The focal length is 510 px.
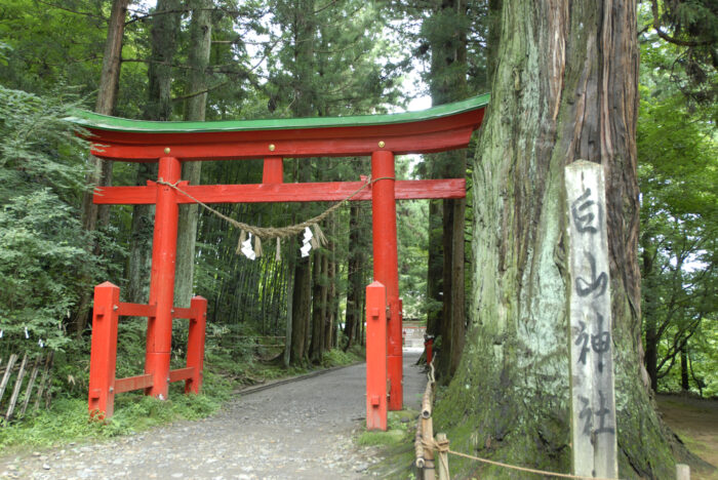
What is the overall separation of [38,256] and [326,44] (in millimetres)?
11590

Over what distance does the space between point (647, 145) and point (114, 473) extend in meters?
8.98

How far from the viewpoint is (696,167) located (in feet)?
28.8

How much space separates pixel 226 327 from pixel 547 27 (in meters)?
9.81

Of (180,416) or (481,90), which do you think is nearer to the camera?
(180,416)

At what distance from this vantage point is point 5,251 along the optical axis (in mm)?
5094

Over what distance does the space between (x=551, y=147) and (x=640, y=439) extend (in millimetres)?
2085

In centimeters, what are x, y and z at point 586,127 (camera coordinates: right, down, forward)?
(165, -82, 370)

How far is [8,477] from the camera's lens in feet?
13.3

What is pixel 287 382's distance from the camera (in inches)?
479

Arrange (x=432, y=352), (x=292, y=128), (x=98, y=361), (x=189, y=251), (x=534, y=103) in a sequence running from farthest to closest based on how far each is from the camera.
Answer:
1. (x=432, y=352)
2. (x=189, y=251)
3. (x=292, y=128)
4. (x=98, y=361)
5. (x=534, y=103)

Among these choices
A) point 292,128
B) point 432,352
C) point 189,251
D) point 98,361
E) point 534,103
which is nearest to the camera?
point 534,103

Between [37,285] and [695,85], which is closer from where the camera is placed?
[37,285]

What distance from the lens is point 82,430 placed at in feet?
17.6

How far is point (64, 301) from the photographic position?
580 cm

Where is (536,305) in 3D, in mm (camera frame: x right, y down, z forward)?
(1271, 465, 3631)

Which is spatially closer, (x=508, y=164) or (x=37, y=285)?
(x=508, y=164)

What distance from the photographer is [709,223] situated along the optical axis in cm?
823

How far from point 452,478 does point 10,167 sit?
6.43 meters

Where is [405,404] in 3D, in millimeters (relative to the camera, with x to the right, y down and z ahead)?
(746, 2633, 8133)

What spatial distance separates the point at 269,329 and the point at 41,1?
11.2 meters

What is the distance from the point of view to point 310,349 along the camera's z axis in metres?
16.7

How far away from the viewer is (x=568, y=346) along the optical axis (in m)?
2.55
